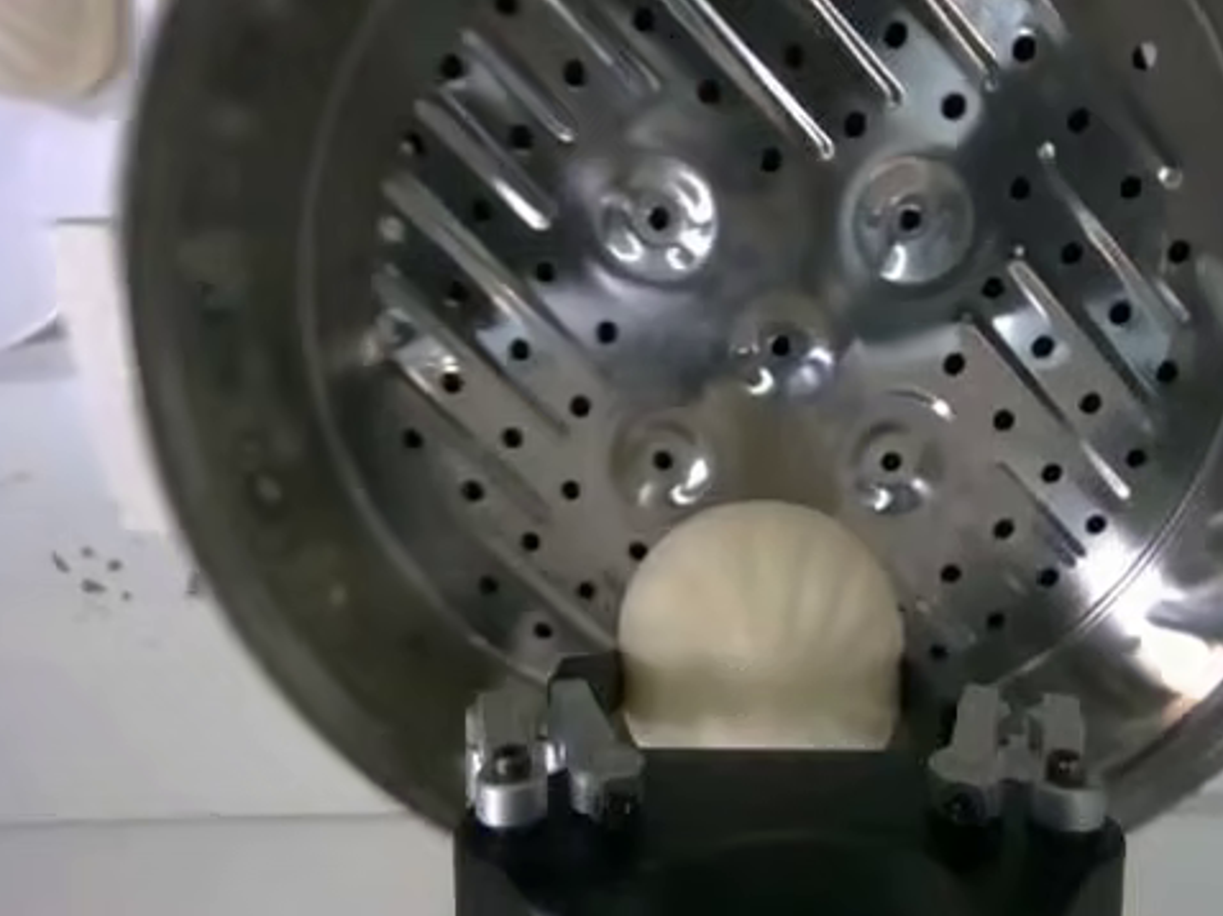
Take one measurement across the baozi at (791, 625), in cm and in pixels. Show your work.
Real span ≈ 7.6 cm
Endpoints: (620, 625), (901, 625)
Apparent span = 901 - 620 = 281 px
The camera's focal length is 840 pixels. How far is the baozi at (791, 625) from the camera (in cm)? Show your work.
Depth = focal length * real span / apparent span = 840 * 7.6 / 281 = 22.7 cm
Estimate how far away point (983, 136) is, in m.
0.233
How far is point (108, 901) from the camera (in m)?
0.439
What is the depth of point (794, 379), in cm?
25.6
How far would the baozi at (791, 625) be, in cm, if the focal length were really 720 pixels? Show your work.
Depth = focal length * real span / apparent span = 720 * 7.6 / 281 = 19.5 cm
